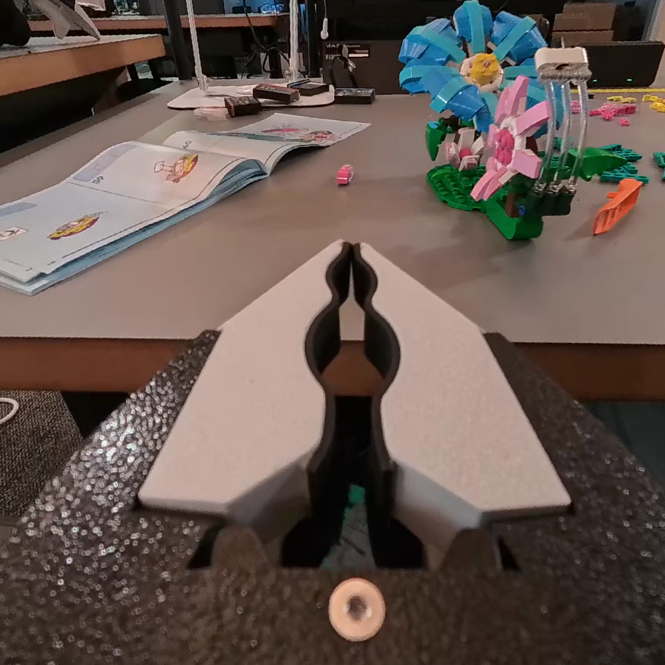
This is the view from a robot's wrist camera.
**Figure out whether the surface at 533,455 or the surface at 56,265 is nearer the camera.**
The surface at 533,455, it seems.

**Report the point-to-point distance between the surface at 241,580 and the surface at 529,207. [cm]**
roughly 21.7 centimeters

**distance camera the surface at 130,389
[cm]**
Looks like 21.2 centimeters.

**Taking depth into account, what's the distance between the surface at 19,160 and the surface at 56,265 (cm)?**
25.9 centimeters

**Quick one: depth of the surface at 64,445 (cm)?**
Close to 112.3 centimeters.

